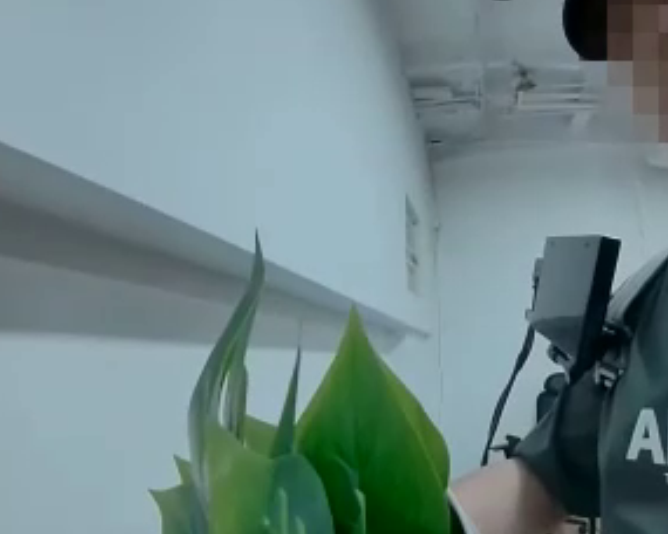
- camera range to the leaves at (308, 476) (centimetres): 9.6
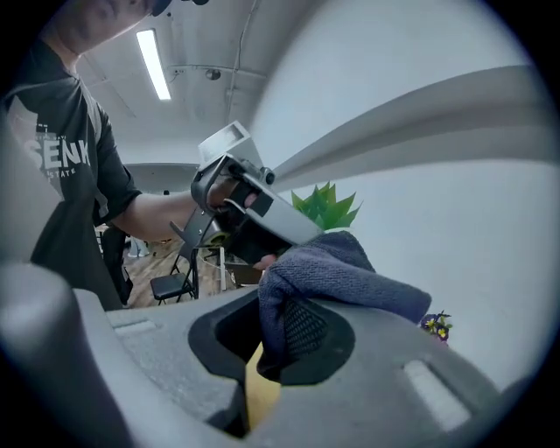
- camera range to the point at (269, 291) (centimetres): 8.5
